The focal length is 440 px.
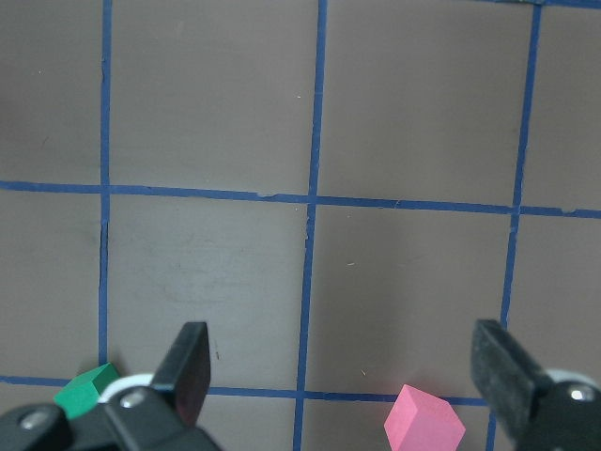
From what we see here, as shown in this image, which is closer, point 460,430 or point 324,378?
point 460,430

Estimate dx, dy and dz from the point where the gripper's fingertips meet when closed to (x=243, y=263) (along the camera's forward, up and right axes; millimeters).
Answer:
(354, -8, -87)

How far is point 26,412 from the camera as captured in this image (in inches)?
3.63

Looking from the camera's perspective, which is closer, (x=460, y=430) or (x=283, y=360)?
(x=460, y=430)

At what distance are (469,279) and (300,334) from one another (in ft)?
0.690

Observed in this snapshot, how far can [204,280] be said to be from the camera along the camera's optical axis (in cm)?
51.5

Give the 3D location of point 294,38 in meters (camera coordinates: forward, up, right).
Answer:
(0.489, 0.206, -0.015)

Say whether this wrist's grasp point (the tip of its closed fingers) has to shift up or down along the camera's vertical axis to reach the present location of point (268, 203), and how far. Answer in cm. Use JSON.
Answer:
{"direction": "up", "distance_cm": 6.2}

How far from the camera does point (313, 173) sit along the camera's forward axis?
1.655ft

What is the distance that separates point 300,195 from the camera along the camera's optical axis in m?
0.507

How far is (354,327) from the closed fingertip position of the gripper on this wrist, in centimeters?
37.6

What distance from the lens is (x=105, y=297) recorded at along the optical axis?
514 mm

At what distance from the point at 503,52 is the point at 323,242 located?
0.297 m

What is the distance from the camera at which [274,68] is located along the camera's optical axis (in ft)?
1.613

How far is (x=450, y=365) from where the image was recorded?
53.0 centimetres

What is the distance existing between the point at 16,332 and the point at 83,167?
0.212 metres

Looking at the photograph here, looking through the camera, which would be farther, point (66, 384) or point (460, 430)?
point (66, 384)

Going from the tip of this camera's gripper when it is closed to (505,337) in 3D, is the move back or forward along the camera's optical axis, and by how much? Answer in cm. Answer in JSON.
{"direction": "back", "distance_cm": 3.1}

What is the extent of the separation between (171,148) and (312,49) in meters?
0.194

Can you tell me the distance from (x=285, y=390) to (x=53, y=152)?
1.267ft

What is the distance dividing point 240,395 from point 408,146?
356mm

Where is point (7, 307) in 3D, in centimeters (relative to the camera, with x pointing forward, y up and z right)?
(51.3, -9.8, -35.2)

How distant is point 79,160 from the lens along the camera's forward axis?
49.8 cm

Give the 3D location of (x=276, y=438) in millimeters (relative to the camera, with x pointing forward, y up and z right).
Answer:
(535, -262, -38)

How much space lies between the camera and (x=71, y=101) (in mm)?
491
